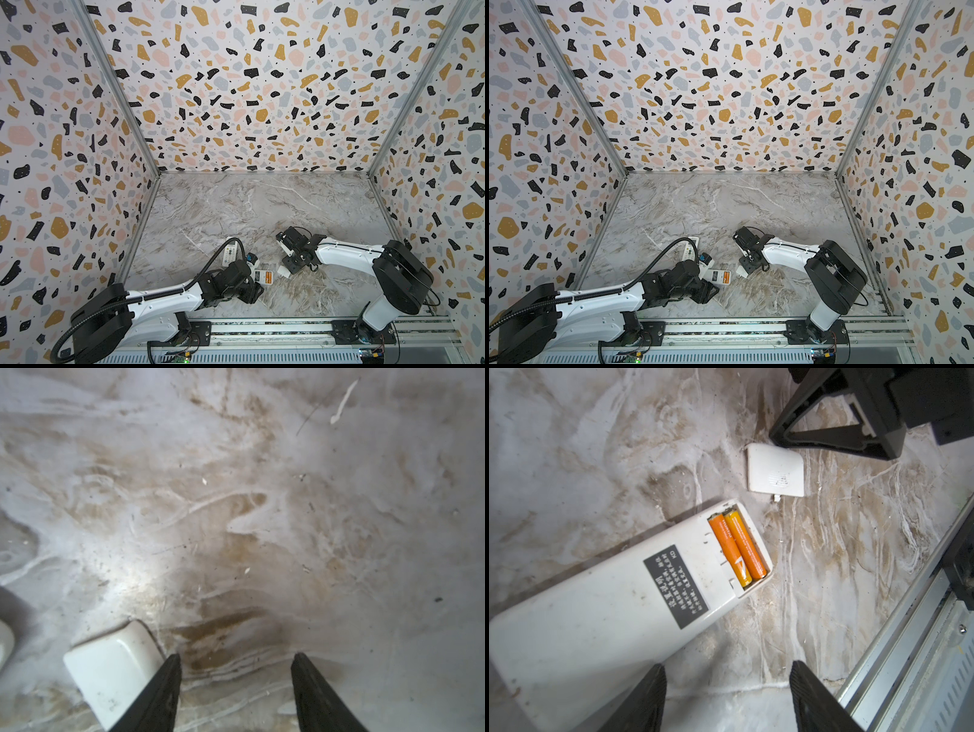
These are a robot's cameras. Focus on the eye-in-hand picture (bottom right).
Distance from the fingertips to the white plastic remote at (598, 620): 2.4 inches.
